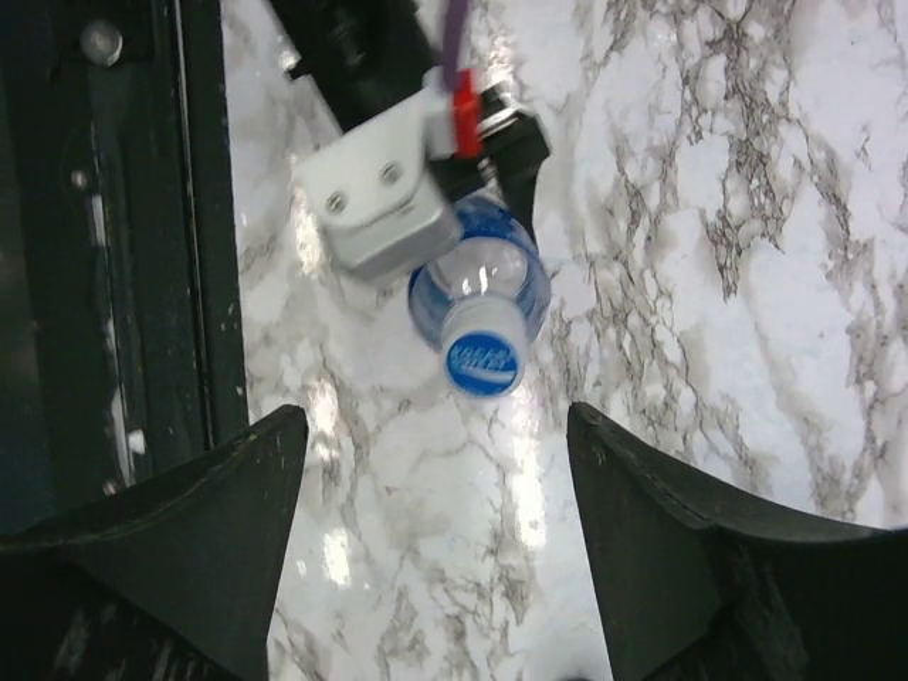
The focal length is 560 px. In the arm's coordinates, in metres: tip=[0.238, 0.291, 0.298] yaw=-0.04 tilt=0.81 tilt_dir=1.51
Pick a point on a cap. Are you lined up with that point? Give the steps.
Cap: pixel (484, 363)
Where the gripper would land, going straight down: (442, 345)
Gap right in the picture: about 0.016 m
Gap up in the picture: about 0.011 m (as if seen from straight overhead; perspective puts the point's pixel below the landing spot)
Picture right, in the arm's axes = (cos(yaw), sin(yaw)) = (cos(-0.04), sin(-0.04)) = (0.999, -0.040)
Picture up, in the arm's axes = (-sin(yaw), cos(yaw)) = (0.040, 0.999)
Move = gap right * picture right + gap up * picture up = 0.016 * (0.999, -0.040) + 0.011 * (0.040, 0.999) = (0.016, 0.010) m
Target = tip + move = (0.238, 0.291) + (0.016, 0.010) = (0.254, 0.301) m
Length of the move = sqrt(0.016^2 + 0.010^2) = 0.019 m
Lined up (within 0.02 m)? 0.019 < 0.02, so yes
